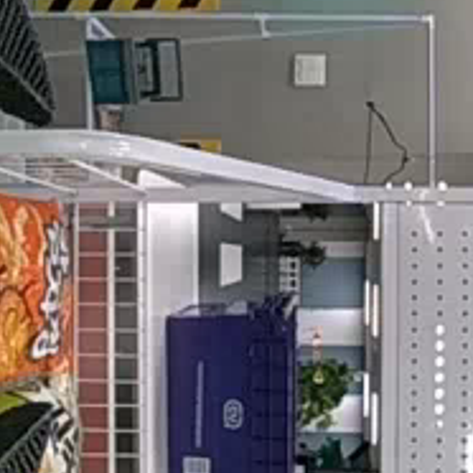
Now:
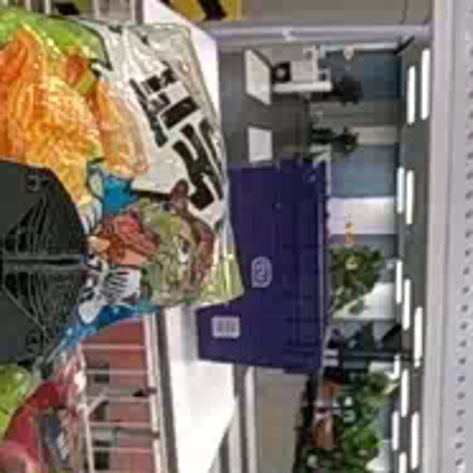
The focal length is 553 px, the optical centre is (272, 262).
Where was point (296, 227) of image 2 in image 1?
[267, 372]
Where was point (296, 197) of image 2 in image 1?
[268, 345]
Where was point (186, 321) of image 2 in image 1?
[158, 461]
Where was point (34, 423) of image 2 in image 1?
out of view
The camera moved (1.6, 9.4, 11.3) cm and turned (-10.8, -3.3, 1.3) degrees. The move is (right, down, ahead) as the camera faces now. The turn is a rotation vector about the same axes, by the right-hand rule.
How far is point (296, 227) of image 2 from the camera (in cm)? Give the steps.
In image 1: (267, 372)
Lens distortion: small
Corrected for the turn = (267, 372) rotated by (10.8, 3.3, -1.3) degrees = (300, 266)
Parallax in y = 266 - 227 = 39 px
Pixels from centre = 266 - 262 = 4 px
Depth = (focal length · move down - pixels from centre · move ahead) / parallax = (553 · 9.4 - 4 · 11.3) / 39 = (5198.2 - 45.2) / 39 = 5153 / 39 = 132.1 cm
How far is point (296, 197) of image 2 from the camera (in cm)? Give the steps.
In image 1: (268, 345)
Lens distortion: small
Corrected for the turn = (268, 345) rotated by (10.8, 3.3, -1.3) degrees = (301, 240)
Parallax in y = 240 - 197 = 43 px
Pixels from centre = 240 - 262 = -22 px
Depth = (focal length · move down - pixels from centre · move ahead) / parallax = (553 · 9.4 - (-22) · 11.3) / 43 = (5198.2 - (-248.6)) / 43 = 5446.8 / 43 = 126.7 cm
